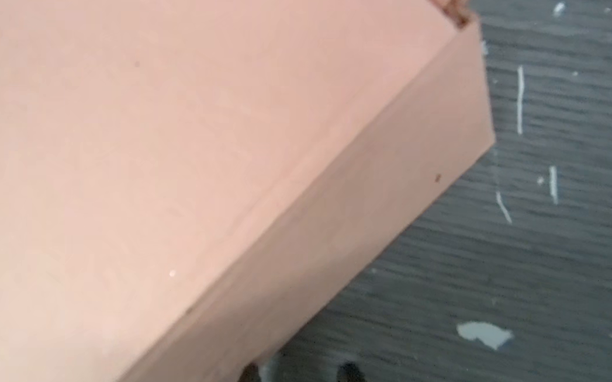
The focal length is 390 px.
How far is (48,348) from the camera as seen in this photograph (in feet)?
0.224

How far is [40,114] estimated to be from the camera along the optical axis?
68 millimetres

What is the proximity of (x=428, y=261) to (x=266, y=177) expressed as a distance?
5.8cm

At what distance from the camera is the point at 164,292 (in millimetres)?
67

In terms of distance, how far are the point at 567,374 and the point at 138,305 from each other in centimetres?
10.1

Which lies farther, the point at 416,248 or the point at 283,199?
the point at 416,248

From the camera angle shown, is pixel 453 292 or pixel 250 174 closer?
pixel 250 174

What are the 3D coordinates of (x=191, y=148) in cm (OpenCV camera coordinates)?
(-2.0, -0.7, 6.6)

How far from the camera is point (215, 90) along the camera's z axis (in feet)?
0.215

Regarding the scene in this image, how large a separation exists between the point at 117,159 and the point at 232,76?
0.024 meters

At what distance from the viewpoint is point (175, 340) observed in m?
0.071

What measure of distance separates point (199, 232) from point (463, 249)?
2.74 inches

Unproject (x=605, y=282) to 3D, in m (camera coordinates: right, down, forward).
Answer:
(0.074, 0.021, 0.100)

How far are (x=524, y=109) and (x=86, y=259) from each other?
105 mm

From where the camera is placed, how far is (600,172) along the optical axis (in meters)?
0.100

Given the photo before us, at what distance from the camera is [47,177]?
0.223ft

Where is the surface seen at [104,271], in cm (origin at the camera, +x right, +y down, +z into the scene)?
(-3.4, 1.3, 6.8)

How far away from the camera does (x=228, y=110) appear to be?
0.215ft

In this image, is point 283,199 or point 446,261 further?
point 446,261

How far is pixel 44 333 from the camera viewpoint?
0.068m

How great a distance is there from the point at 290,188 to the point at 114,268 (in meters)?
0.032
